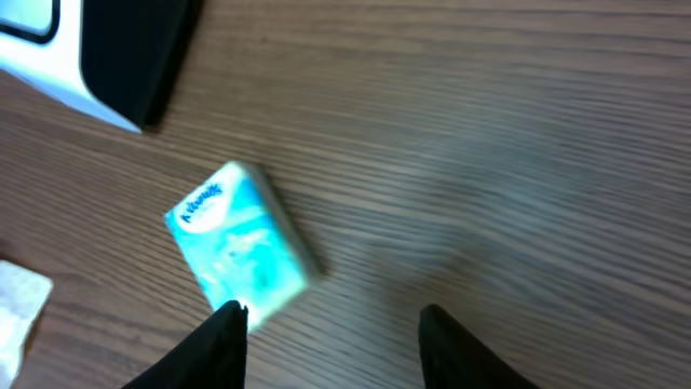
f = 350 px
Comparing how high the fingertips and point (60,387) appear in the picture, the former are higher.
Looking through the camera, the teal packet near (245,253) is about 166 millimetres away.
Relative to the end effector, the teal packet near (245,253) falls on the left.
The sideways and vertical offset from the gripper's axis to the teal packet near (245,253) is 46 millimetres to the left and 24 millimetres down.
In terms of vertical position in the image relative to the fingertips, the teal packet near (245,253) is further up.
